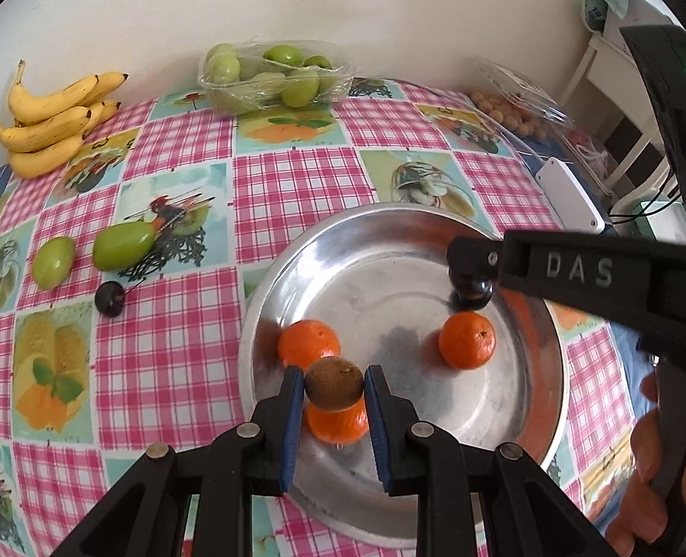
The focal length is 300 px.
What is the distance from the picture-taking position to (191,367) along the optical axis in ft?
0.562

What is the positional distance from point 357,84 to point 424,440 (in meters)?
0.456

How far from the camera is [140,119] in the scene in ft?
0.960

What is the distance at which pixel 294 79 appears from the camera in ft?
0.895

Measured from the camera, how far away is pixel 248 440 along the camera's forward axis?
0.070m

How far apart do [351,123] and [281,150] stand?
94mm

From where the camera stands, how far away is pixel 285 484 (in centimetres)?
6.3

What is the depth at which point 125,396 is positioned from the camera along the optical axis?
152 millimetres

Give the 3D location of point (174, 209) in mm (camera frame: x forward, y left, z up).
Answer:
(228, 148, 64)

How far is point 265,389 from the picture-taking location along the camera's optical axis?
0.154 metres

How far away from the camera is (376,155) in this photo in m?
0.290

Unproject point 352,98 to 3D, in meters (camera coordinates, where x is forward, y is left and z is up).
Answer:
(0.358, -0.016, 0.250)

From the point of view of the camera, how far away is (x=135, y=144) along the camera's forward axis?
26.6 cm

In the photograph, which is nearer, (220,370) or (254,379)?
(254,379)

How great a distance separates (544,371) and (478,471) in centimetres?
17.7

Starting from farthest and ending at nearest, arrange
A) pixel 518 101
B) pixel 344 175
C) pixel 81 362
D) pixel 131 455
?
pixel 518 101 > pixel 344 175 > pixel 81 362 > pixel 131 455

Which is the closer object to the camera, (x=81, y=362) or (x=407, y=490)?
(x=407, y=490)

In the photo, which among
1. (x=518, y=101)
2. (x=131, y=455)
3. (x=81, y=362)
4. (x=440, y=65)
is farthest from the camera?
(x=440, y=65)

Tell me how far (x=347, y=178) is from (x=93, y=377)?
27.4 cm

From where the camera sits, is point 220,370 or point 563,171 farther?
point 563,171

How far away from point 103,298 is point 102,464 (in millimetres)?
121

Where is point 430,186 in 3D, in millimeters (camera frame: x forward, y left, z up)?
(282, -89, 93)

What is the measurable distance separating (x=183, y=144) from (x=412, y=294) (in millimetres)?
278
